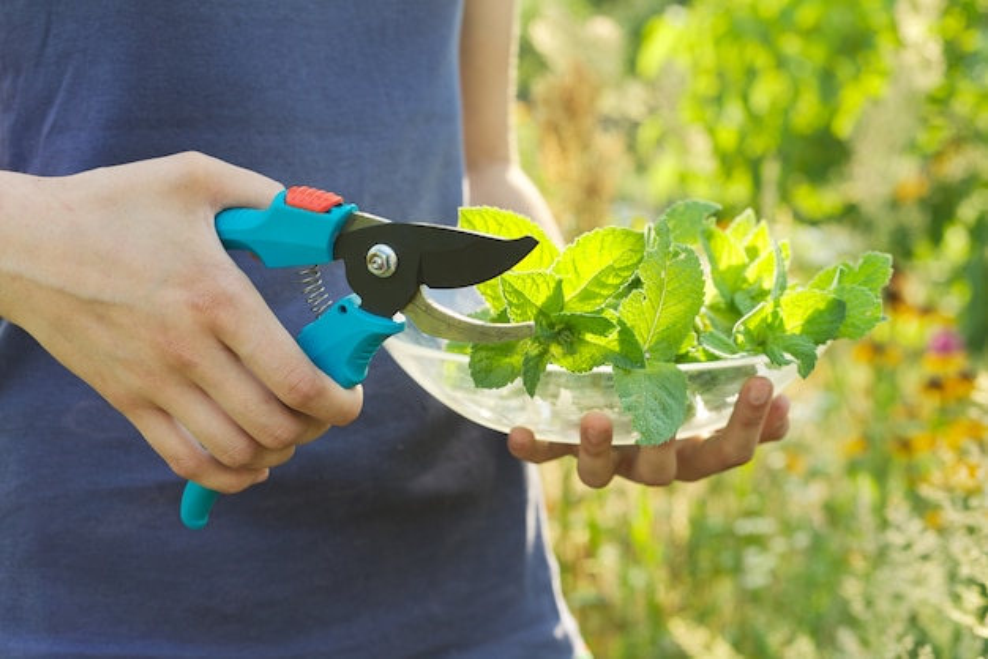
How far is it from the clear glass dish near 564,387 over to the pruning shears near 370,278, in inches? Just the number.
5.2
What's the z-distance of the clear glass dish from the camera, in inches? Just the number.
35.2
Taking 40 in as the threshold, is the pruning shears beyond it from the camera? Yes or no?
no
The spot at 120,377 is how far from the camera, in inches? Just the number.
31.2
